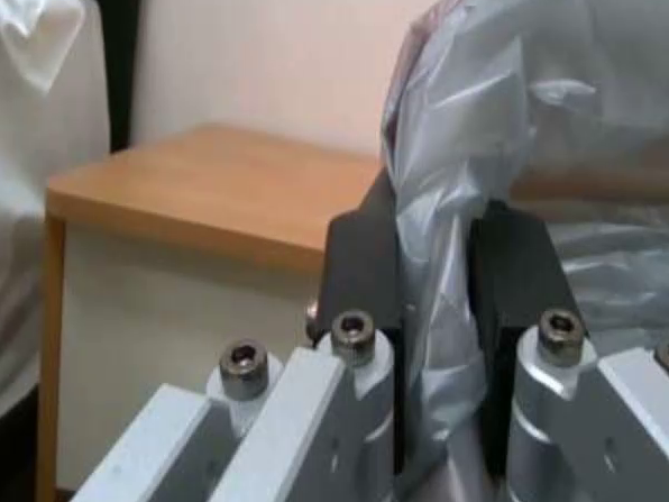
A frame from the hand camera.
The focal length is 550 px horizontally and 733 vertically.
Looking at point [212, 329] and point [431, 194], what sits nearer the lens is point [431, 194].
The range from the camera to point [271, 71] is 26 inches.
From point [88, 48] to point [431, 194] it is 21 inches.
The range from the camera to point [156, 32] is 26 inches.
